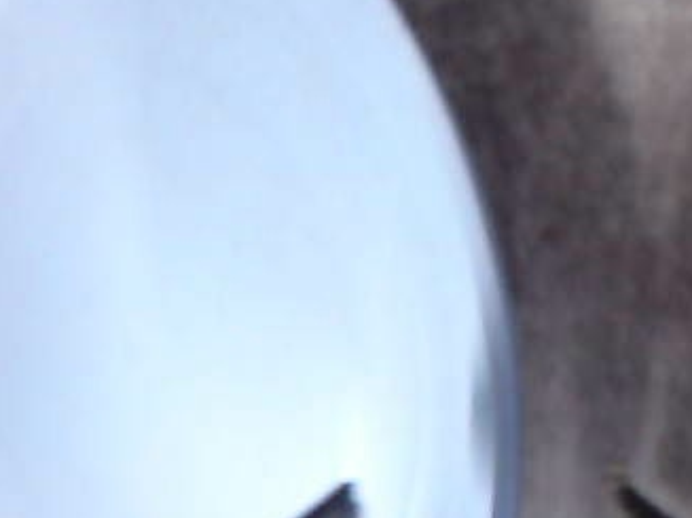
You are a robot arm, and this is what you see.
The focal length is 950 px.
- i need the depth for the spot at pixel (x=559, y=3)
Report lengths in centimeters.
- 13.9 cm
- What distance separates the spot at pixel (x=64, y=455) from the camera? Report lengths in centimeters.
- 20.4 cm
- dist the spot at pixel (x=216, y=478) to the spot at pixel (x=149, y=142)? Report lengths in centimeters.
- 6.3 cm
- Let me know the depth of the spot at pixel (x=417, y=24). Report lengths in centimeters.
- 15.5 cm
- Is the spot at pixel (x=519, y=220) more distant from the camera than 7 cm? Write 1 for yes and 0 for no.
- 1
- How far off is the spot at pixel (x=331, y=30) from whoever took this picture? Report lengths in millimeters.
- 159 mm
